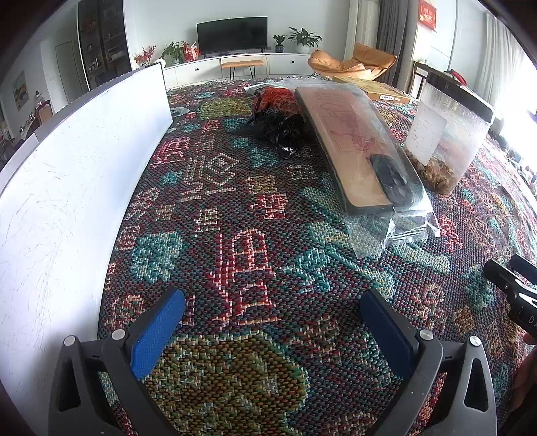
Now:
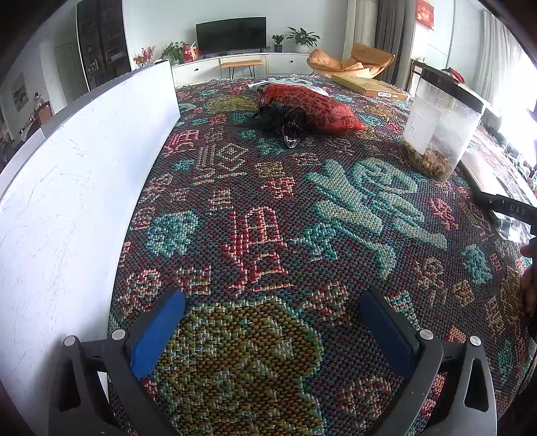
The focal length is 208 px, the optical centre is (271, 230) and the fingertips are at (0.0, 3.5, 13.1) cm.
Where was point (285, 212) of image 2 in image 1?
[275, 235]
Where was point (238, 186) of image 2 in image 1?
[226, 204]
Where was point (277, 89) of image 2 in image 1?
[275, 93]
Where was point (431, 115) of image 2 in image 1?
[436, 123]
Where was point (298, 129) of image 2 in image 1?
[294, 137]
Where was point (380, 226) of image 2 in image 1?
[379, 251]
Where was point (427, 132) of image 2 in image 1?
[431, 142]
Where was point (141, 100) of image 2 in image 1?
[132, 104]
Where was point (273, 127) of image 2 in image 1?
[268, 135]
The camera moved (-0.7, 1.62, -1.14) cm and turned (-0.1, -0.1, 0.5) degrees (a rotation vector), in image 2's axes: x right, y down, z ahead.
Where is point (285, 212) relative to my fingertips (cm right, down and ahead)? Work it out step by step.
In image 1: (275, 235)
Lens distortion: small
With the camera's turn undone = (275, 235) rotated by (0.1, 0.1, -0.5) degrees = (275, 235)
Disparity in y = 235 − 212 = 23 px
Pixels from centre = 235 − 230 = 5 px
Depth = (focal length × move down − pixels from centre × move ahead) ÷ disparity = (208 × 1.62 − 5 × (-1.14)) ÷ 23 = (336.96 − (-5.7)) ÷ 23 = 342.66 ÷ 23 = 14.9 cm
Right of the camera = (x − centre x) × depth ÷ focal length = (285 − 271) × 14.9 ÷ 208 = 1.0 cm
Down from the camera = (y − centre y) × depth ÷ focal length = (212 − 230) × 14.9 ÷ 208 = -1.3 cm
From the fingertips = (right, down, depth) − fingertips = (1.0, -1.3, 14.9) − (0.0, 3.5, 13.1) = (1.0, -4.8, 1.8) cm
Between the fingers? no
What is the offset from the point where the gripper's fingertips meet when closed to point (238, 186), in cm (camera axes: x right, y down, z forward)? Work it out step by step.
In image 1: (226, 204)
Lens distortion: small
With the camera's turn undone = (226, 204) rotated by (0.1, 0.1, -0.5) degrees = (226, 204)
Disparity in y = 204 − 186 = 18 px
Pixels from centre = 204 − 230 = -26 px
Depth = (focal length × move down − pixels from centre × move ahead) ÷ disparity = (208 × 1.62 − (-26) × (-1.14)) ÷ 18 = (336.96 − 29.64) ÷ 18 = 307.32 ÷ 18 = 17.1 cm
Right of the camera ≈ -2.8 cm
Down from the camera ≈ -3.8 cm
From the fingertips = (right, down, depth) − fingertips = (-2.8, -3.8, 17.1) − (0.0, 3.5, 13.1) = (-2.8, -7.3, 4.0) cm
Between the fingers? no
